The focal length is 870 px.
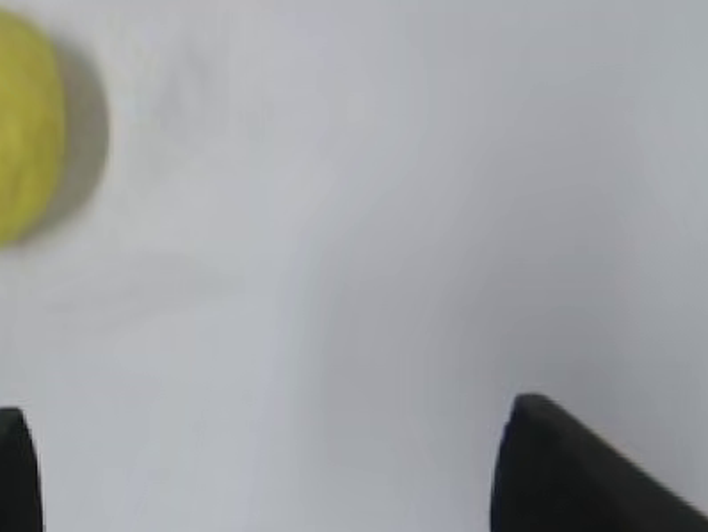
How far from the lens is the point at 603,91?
12.27 inches

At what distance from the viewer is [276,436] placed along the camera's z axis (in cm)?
31.2

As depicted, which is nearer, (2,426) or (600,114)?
(2,426)

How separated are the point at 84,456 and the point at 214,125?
127 mm

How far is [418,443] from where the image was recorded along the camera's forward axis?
1.043 feet

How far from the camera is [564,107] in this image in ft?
1.019

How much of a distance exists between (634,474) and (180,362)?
0.225 metres

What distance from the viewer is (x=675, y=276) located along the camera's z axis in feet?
1.054

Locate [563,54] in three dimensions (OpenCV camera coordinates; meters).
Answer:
(0.071, -0.072, 0.309)

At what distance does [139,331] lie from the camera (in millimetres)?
303

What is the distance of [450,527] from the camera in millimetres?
323

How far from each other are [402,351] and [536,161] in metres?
0.081

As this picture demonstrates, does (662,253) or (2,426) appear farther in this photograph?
(662,253)

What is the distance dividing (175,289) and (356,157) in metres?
0.078

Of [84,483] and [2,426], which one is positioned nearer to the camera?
[2,426]

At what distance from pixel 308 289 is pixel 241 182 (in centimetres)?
4.4

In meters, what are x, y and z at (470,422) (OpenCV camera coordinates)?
(0.042, 0.057, 0.319)

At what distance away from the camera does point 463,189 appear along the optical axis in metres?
0.310

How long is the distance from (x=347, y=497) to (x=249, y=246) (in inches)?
3.87

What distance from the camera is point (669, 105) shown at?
315 mm

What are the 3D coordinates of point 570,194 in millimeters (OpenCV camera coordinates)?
(75, -25, 314)
